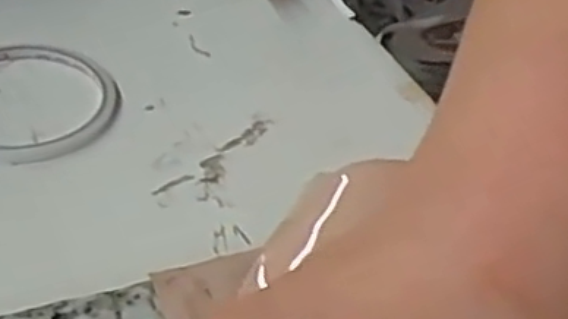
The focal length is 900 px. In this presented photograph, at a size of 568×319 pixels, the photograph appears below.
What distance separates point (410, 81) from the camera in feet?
1.447

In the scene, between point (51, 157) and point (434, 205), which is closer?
point (434, 205)

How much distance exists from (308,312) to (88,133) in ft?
0.747

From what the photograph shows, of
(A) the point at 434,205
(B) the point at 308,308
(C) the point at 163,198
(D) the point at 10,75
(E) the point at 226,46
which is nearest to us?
(B) the point at 308,308

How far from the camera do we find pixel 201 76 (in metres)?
0.443

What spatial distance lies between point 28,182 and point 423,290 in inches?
9.03

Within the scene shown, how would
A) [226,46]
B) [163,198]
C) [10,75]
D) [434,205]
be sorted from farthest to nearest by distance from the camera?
[226,46], [10,75], [163,198], [434,205]

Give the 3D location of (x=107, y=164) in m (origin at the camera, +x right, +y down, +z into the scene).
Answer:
(-0.074, 0.002, 0.377)

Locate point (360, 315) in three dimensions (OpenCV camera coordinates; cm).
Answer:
(1.5, 3.1, 17.8)

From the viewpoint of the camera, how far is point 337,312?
180mm

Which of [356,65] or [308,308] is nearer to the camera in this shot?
[308,308]

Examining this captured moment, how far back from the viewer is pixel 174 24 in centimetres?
47.0

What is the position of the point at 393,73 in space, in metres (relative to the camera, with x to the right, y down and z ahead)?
(0.054, -0.042, 0.448)

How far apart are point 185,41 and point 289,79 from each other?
0.060 metres

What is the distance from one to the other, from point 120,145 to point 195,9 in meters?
0.124

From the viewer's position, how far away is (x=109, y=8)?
1.570 feet

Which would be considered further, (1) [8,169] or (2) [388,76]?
(2) [388,76]

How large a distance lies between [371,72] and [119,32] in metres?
0.130

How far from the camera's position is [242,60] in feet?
1.491

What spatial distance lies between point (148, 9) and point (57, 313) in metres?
0.240

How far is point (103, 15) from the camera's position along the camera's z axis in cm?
47.2

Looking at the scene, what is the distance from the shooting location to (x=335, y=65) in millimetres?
457

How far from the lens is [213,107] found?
1.368ft
